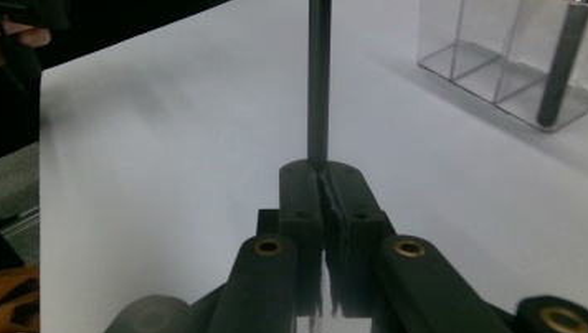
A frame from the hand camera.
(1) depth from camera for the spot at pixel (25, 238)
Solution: about 1126 millimeters
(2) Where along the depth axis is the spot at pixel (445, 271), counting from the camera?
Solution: about 62 millimeters
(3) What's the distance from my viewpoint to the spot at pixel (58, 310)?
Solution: about 211 millimeters
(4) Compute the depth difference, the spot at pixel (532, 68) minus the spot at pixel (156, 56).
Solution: about -205 millimeters
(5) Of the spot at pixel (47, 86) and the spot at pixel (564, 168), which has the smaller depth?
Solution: the spot at pixel (564, 168)
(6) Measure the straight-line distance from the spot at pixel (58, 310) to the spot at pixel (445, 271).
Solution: about 235 millimeters
